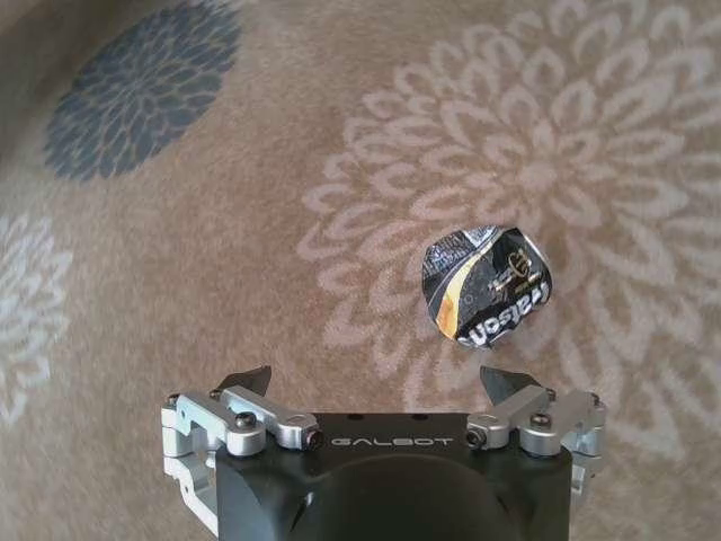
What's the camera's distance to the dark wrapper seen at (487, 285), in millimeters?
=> ~321 millimeters
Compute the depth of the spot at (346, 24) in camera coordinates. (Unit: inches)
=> ~22.5 inches
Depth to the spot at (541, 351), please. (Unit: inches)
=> ~12.7 inches
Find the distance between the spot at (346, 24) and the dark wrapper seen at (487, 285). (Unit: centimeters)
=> ~43.2 centimeters
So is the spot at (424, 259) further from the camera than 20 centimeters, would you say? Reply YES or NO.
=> YES
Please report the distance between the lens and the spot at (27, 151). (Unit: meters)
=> ~0.725 meters
